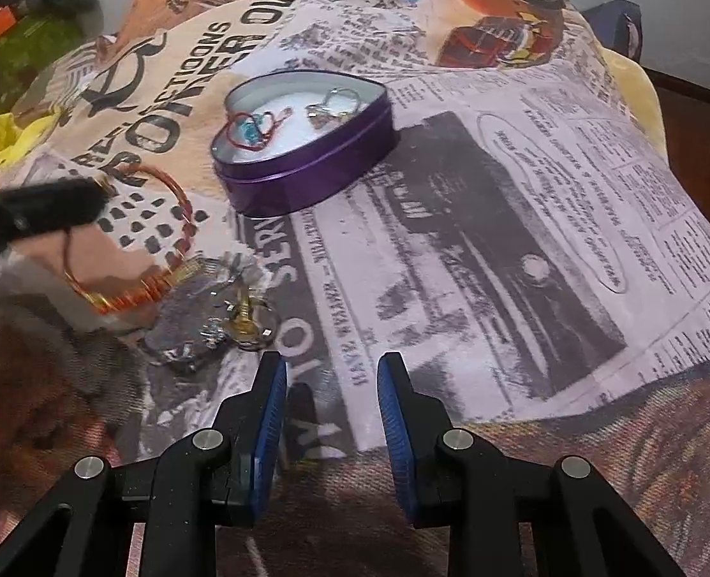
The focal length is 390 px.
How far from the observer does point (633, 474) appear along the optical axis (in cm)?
10.3

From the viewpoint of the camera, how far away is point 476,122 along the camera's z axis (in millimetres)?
215

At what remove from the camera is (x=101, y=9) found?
1.099m

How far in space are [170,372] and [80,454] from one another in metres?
0.054

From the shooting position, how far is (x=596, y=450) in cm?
11.0

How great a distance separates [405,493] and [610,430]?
0.090m

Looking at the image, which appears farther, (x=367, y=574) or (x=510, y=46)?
(x=510, y=46)

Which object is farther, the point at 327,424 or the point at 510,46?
the point at 510,46

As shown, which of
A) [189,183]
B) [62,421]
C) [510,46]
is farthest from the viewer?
[510,46]

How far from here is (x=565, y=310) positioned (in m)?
0.142

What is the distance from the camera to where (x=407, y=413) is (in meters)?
0.091

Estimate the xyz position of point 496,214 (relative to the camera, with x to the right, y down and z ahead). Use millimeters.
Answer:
(67, -34, 175)

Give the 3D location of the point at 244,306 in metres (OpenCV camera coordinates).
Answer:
(-0.046, 0.008, 0.162)

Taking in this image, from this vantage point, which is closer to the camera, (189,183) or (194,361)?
(194,361)

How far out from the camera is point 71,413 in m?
0.127

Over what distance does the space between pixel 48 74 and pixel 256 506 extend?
4.349 feet

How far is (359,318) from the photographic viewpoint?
15.2 centimetres

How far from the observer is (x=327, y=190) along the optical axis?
0.194m

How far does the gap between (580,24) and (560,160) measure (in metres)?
0.395

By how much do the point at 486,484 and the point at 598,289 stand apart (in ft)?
0.395

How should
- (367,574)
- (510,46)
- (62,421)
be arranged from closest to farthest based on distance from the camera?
(367,574) < (62,421) < (510,46)

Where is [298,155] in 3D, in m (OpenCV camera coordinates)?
(-0.025, -0.061, 0.173)

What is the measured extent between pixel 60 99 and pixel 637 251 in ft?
3.763
